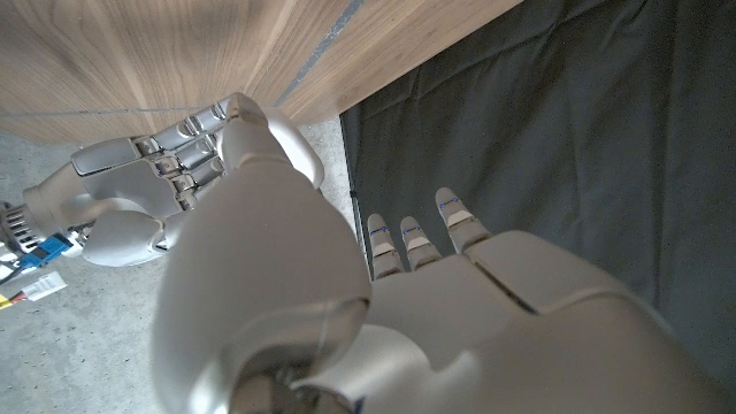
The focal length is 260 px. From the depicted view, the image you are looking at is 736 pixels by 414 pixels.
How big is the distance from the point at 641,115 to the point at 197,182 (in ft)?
1.78

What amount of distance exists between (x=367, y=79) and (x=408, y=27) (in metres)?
0.19

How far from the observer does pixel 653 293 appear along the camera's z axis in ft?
1.22

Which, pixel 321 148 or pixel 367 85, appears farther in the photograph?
pixel 321 148

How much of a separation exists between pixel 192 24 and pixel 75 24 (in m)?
0.10

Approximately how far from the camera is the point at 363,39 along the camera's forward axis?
0.40 m

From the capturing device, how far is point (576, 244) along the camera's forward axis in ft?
1.40

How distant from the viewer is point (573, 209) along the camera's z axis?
0.42m

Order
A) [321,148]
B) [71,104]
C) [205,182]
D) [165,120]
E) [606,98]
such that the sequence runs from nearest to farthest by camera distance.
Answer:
[205,182] → [606,98] → [71,104] → [165,120] → [321,148]

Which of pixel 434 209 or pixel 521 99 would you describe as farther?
pixel 434 209

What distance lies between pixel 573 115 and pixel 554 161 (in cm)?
6.7

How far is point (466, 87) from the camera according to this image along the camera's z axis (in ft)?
1.62

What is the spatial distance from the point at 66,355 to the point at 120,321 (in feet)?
0.32

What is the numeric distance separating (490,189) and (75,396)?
3.199ft

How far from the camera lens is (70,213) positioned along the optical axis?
0.22 metres

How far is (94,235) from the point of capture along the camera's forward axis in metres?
0.22

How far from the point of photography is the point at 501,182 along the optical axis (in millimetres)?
493

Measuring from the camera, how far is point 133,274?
2.024 ft

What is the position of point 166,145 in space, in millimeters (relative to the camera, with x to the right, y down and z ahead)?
(-195, -63, 255)

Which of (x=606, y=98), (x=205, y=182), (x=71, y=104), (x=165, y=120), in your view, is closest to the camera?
(x=205, y=182)

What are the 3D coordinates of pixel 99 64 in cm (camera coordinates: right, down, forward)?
(-33.5, -17.4, 32.6)

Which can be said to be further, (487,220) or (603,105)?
(487,220)

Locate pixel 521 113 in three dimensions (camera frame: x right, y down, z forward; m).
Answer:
(0.270, -0.157, 0.435)
